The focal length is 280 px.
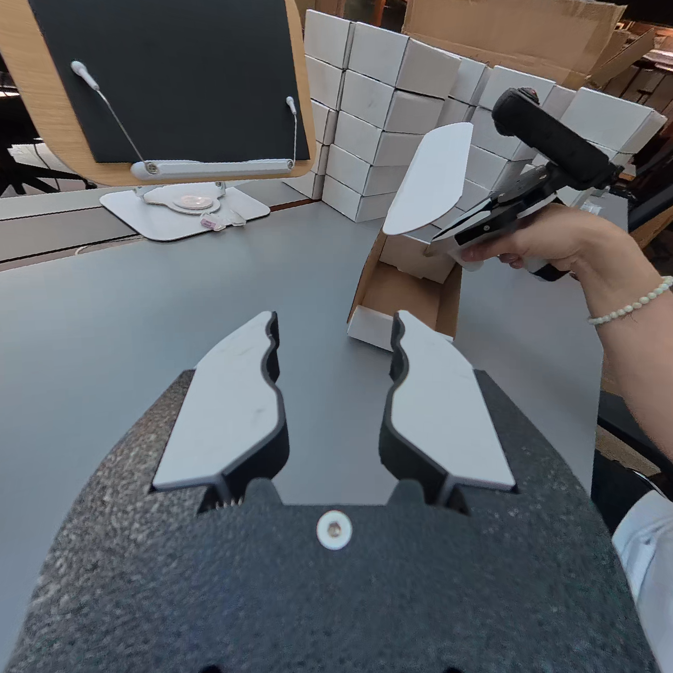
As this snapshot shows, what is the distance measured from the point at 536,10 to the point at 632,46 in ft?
0.64

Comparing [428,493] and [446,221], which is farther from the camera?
[446,221]

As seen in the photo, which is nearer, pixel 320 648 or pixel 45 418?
pixel 320 648

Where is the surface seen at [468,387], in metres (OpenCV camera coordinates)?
(0.039, 0.015, 0.084)

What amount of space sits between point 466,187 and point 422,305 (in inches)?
14.07

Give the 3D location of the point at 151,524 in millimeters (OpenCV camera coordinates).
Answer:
(-35, 35, 53)

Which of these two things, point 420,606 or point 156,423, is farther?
point 156,423

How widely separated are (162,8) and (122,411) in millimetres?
411

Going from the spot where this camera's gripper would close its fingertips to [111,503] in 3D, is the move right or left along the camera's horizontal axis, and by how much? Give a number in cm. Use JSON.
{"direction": "left", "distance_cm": 4.4}

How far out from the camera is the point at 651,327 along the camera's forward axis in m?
0.26

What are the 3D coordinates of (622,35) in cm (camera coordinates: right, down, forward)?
(52.5, -55.2, 51.8)

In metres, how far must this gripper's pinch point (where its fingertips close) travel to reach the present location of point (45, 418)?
0.24

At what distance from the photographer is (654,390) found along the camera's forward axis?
0.27 metres

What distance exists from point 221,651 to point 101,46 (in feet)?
1.48

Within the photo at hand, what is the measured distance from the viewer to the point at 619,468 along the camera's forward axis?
0.36 metres

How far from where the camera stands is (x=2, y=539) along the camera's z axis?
16.3cm

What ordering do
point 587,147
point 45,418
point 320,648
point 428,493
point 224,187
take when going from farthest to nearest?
point 224,187, point 587,147, point 45,418, point 428,493, point 320,648

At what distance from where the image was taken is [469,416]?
0.245 feet

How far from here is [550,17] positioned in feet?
1.66

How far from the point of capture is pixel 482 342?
0.39 m

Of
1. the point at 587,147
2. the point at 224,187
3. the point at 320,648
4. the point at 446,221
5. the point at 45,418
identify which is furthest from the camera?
the point at 446,221

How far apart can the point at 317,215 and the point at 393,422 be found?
55.7cm

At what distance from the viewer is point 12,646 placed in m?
0.14

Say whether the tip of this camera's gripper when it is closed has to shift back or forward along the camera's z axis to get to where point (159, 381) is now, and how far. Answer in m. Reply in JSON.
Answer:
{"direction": "forward", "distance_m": 0.108}

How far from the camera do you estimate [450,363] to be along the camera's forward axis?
9.3cm

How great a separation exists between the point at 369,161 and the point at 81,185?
2248 mm

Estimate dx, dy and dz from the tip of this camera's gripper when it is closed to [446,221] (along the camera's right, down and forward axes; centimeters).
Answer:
(22.9, -22.9, 44.5)
